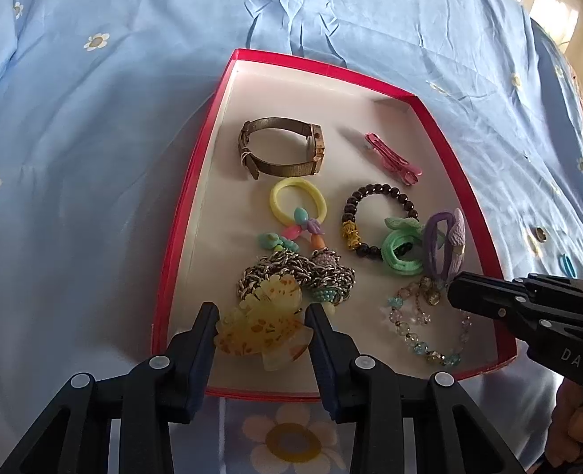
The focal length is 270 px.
Question: Which lies at the greater depth: pixel (x=301, y=97) or pixel (x=308, y=194)?
Answer: Pixel (x=301, y=97).

Question: If I'm looking through this camera, how far away is pixel (x=82, y=49), in cm?
Answer: Somewhere near 26.1 cm.

Question: Tell me how far into the scene pixel (x=410, y=293) sits, measured from the camera. [cm]
Answer: Pixel (x=410, y=293) sits about 15.7 cm away.

Question: Pixel (x=344, y=348) vs pixel (x=485, y=303), which is nearer the lens?
Answer: Pixel (x=344, y=348) is in front.

Question: What's the as-the-crow-flies distance from pixel (x=82, y=49) to pixel (x=301, y=97), in cm?
Answer: I'd say 37.7 cm.

Question: How far apart are pixel (x=193, y=95) and pixel (x=485, y=303) in real space, point to point, in cm?
Answer: Somewhere around 28.3 cm.

